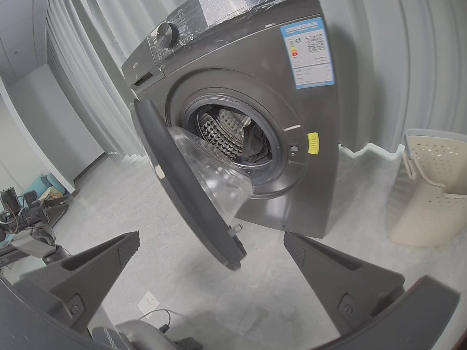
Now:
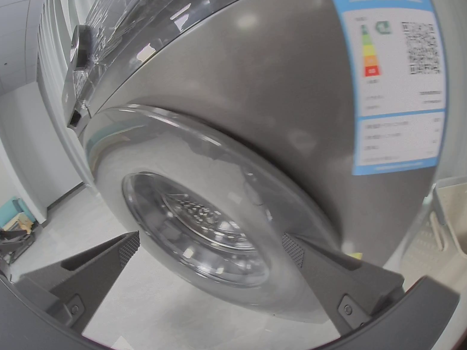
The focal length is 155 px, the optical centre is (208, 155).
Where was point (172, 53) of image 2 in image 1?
[227, 47]
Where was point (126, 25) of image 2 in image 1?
[204, 33]
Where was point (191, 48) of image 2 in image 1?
[234, 46]
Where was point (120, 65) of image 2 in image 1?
[201, 48]
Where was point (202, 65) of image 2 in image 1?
[238, 52]
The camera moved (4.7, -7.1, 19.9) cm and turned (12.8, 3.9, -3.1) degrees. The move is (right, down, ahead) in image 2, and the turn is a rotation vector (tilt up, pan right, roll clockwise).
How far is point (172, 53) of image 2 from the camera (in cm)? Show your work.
Match in image 1: (227, 47)
Lens distortion: too large to triangulate
Estimated depth ≈ 8.7 cm
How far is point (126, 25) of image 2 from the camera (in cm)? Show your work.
Match in image 1: (204, 33)
Lens distortion: too large to triangulate
Estimated depth ≈ 8.7 cm
